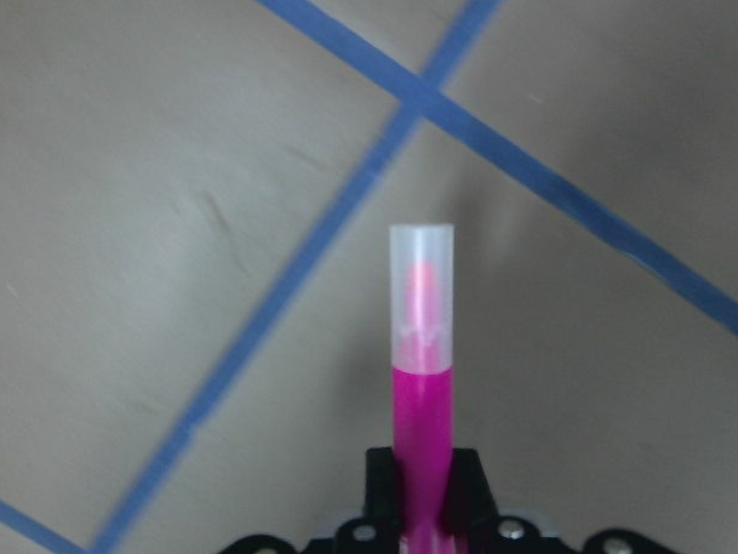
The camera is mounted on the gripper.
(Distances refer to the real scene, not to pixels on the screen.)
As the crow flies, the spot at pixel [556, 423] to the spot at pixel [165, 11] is 21.1 cm.
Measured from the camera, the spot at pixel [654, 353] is 21.6 cm away.
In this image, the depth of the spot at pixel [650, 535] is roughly 23.3 cm.
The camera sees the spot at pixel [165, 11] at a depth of 19.6 cm.
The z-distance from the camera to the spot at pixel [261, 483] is 23.4 cm.
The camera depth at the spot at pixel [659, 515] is 23.1 cm.
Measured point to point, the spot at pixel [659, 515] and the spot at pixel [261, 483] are 16.7 cm apart.
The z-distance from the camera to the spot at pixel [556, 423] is 22.4 cm.
